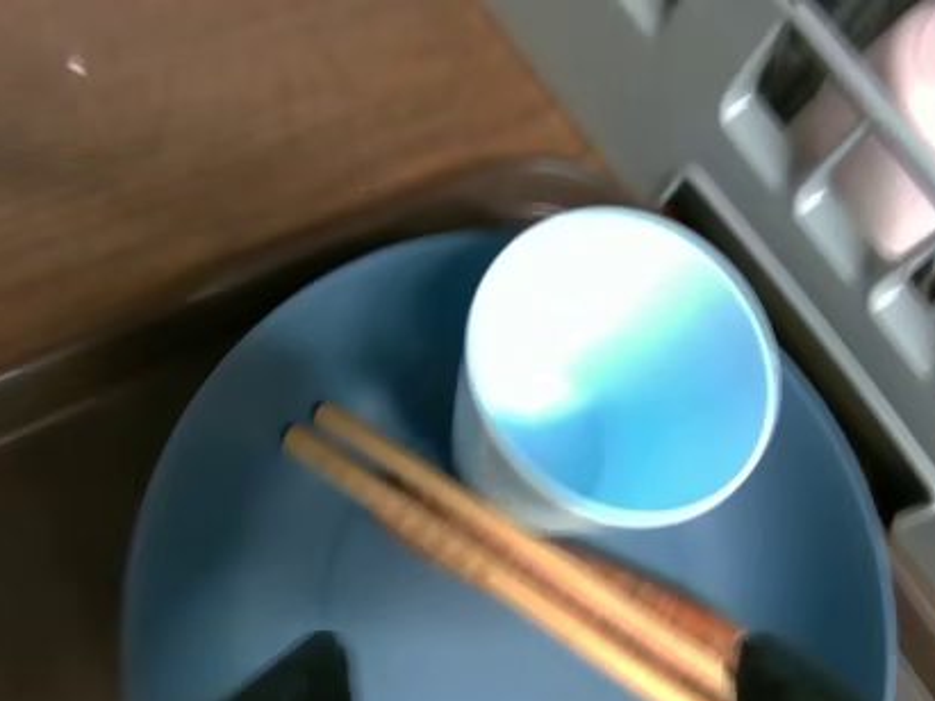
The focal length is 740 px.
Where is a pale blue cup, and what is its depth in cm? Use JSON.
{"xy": [619, 360], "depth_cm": 22.4}
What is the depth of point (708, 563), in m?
0.248
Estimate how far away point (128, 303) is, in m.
0.235
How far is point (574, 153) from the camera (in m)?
0.298
